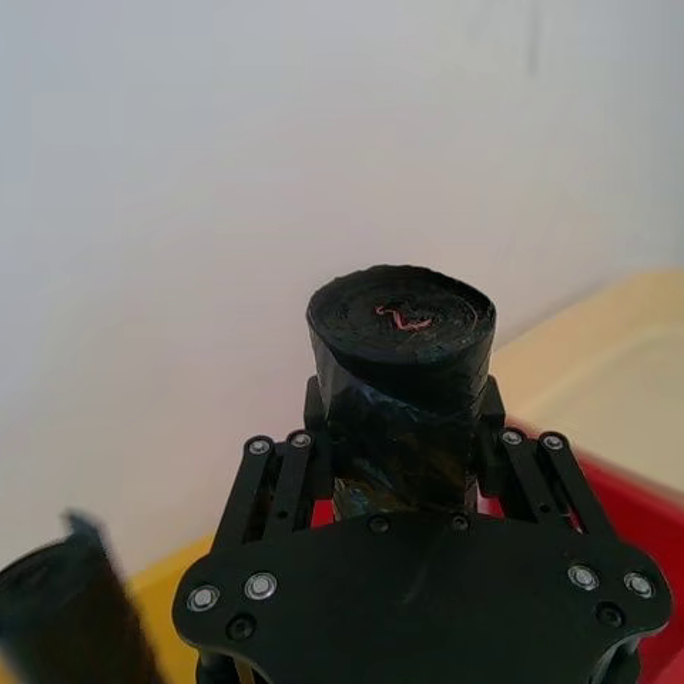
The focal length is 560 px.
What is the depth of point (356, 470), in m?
0.151
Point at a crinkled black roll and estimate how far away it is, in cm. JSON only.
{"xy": [401, 334], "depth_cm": 14.0}
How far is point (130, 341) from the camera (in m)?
0.336
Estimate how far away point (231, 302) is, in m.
0.371
